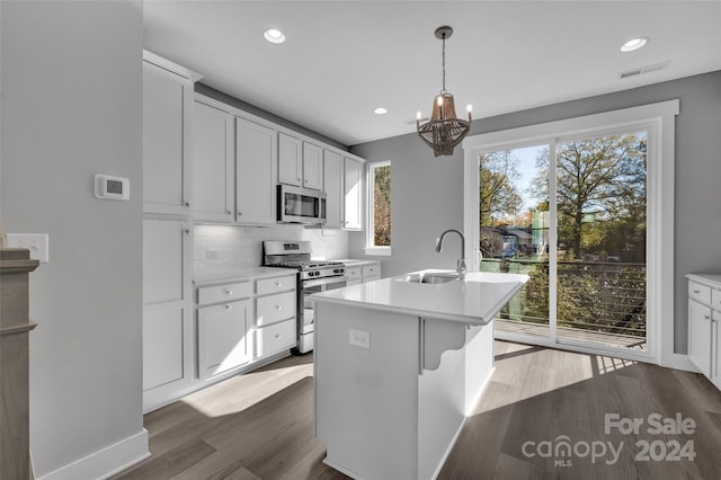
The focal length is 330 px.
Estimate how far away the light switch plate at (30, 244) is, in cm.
145.0
